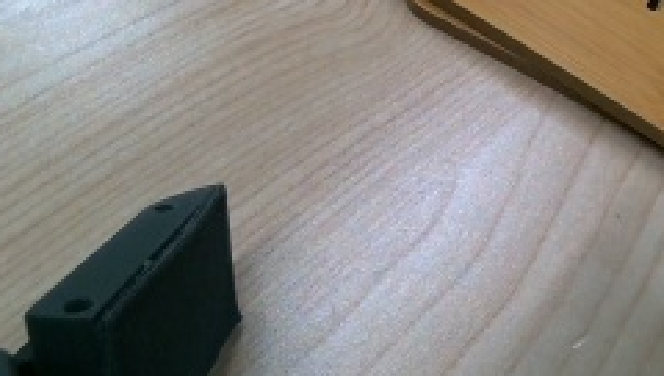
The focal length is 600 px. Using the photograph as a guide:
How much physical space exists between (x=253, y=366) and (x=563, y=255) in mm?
57

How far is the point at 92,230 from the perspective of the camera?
11.5 cm

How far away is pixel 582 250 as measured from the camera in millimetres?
104

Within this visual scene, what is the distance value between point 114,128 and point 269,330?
0.05 metres

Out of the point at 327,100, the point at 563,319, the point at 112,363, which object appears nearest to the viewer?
the point at 112,363

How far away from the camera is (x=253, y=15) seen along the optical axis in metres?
0.14

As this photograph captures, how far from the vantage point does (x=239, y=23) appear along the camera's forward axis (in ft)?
0.45

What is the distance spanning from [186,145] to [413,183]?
45mm

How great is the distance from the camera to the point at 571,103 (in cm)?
11.9

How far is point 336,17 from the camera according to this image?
5.35 inches

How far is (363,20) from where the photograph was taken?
135 millimetres

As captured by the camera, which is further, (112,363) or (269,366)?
(269,366)

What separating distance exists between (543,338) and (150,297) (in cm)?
6.3

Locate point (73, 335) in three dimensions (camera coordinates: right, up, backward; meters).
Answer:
(-0.026, -0.015, -0.065)

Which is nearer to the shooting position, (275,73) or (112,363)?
(112,363)

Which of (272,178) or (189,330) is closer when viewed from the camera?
(189,330)

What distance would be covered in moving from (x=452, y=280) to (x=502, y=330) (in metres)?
0.01

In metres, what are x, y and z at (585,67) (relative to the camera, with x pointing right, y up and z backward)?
(0.051, 0.024, -0.114)

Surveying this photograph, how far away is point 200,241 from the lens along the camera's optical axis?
0.08 m

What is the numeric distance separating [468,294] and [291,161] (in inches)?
1.66

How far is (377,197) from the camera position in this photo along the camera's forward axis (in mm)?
113

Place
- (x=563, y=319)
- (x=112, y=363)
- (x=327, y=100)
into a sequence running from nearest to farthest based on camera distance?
(x=112, y=363), (x=563, y=319), (x=327, y=100)

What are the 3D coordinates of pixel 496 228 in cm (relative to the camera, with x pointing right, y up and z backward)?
(3.0, -0.7, -10.8)
